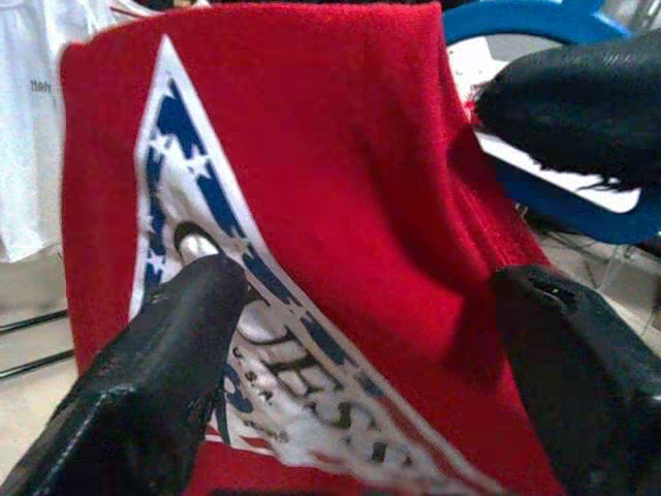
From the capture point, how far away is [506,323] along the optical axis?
8.8 centimetres

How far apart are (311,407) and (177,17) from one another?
13.4cm

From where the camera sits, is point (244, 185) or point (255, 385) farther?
point (255, 385)

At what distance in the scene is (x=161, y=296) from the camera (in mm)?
76

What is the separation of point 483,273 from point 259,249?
64 millimetres

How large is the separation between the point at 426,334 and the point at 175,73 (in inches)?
3.87

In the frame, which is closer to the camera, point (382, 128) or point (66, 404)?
point (66, 404)

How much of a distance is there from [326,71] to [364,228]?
3.8 cm

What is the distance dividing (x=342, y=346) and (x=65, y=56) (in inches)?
5.22

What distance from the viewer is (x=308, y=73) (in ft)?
0.309

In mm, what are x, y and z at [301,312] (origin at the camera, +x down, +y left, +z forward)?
(21, 11, 132)

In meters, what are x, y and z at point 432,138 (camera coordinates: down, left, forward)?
(-0.022, -0.020, 0.087)

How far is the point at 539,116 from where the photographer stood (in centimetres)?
9.0

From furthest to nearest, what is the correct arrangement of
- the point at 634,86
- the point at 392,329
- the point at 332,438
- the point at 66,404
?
the point at 332,438, the point at 392,329, the point at 634,86, the point at 66,404

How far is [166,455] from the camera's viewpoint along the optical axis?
0.062m

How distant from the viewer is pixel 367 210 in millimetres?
105

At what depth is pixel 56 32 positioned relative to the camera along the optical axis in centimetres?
58.4

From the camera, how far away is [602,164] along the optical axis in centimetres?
8.9

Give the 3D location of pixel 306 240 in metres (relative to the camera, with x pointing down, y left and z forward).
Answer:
(-0.002, 0.008, 0.115)

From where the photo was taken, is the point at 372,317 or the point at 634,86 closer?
the point at 634,86

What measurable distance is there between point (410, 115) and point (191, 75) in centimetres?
6.4

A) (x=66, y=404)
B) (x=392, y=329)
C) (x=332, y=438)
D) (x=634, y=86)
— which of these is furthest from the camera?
(x=332, y=438)

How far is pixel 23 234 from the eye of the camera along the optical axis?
28.38 inches
